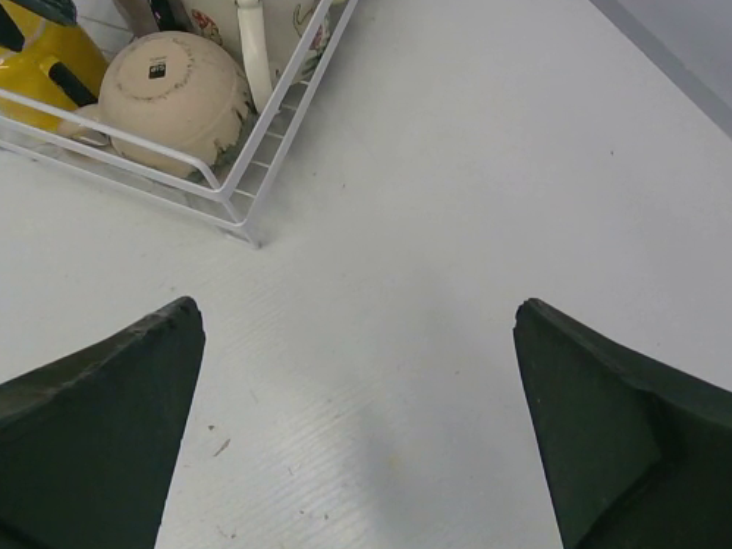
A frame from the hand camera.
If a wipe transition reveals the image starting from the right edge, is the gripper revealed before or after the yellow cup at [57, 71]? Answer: Before
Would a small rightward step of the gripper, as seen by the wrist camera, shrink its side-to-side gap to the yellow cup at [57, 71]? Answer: No
